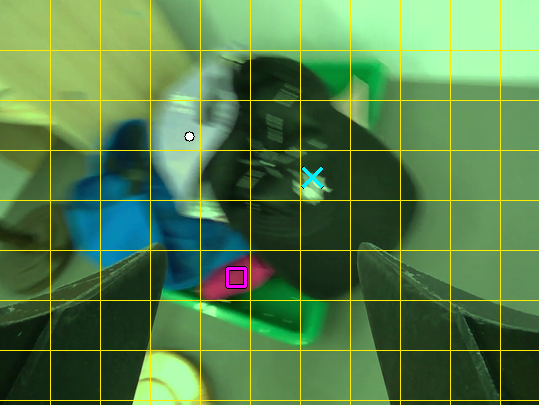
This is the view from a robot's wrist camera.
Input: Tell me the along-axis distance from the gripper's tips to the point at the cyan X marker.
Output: 7.1 inches
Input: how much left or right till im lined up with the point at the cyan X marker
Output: 2.0 inches right
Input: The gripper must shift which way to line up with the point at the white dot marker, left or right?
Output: Left
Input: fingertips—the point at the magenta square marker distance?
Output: 8.5 inches
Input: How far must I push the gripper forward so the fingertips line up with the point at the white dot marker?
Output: 9.0 inches
